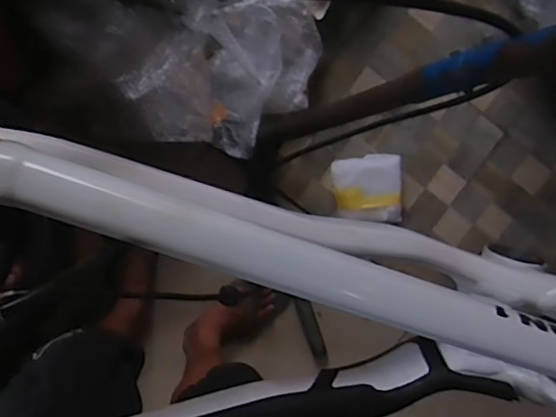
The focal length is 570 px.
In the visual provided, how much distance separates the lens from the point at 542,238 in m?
1.194

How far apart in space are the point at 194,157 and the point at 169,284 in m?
0.272

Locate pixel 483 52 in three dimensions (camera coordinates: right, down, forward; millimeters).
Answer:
(223, -169, 605)

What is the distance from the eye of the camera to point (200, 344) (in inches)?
44.04

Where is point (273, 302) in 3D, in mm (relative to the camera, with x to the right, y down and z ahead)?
(-9, 208, 1250)

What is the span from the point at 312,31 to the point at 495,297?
84.7cm

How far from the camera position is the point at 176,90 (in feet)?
3.591

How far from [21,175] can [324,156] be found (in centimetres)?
100.5

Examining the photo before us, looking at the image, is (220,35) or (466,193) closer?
(220,35)

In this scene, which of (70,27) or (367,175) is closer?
(70,27)

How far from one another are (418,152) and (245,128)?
375 mm

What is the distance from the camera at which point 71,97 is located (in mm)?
1082

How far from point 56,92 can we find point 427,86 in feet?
2.329

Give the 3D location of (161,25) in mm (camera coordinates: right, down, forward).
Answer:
(-219, -344, 1078)

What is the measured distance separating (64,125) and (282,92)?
16.86 inches

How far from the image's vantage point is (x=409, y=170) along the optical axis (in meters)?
1.199

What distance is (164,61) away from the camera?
1084 millimetres

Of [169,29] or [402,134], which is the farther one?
[402,134]

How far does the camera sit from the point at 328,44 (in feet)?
3.827

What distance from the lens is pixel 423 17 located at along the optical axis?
1.164 meters

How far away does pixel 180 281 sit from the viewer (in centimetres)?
118.1
